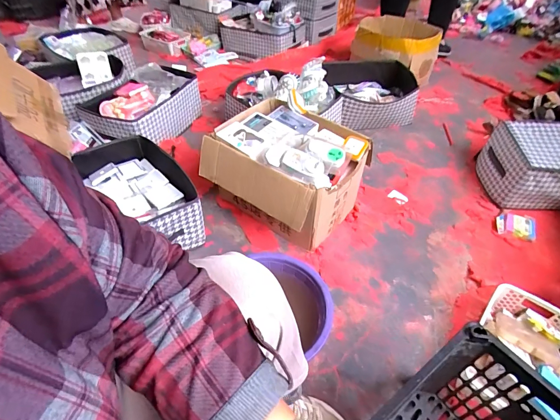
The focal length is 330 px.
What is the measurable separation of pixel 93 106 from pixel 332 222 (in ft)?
3.70

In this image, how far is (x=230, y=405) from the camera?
24.7cm

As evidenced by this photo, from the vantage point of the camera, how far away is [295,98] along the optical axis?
1001 millimetres

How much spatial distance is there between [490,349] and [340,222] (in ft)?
1.88

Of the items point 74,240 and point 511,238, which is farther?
point 511,238

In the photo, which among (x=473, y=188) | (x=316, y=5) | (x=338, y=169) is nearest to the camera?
(x=338, y=169)

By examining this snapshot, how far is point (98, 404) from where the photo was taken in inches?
8.99

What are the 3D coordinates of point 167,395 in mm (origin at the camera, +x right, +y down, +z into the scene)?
(-90, 147, 262)

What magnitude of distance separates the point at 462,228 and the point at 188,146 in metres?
1.10

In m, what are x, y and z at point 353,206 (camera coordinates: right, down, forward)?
(0.237, -0.012, 1.071)

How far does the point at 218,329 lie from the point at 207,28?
104.74 inches

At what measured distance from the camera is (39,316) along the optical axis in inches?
7.75

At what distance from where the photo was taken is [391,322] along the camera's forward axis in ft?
2.73

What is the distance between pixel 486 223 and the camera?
109.1 cm

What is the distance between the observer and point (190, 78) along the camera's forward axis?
1.44 meters

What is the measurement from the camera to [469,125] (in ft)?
4.83

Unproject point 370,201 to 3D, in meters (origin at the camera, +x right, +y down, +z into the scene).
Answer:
(0.315, -0.031, 1.154)

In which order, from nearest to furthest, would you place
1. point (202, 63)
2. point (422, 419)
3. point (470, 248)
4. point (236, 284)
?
point (236, 284), point (422, 419), point (470, 248), point (202, 63)

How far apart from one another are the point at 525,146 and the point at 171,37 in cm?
227.7

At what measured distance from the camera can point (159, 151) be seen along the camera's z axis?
1.09 metres

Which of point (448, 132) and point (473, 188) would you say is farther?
point (448, 132)

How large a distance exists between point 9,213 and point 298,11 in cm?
204.9

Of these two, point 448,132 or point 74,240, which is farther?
point 448,132
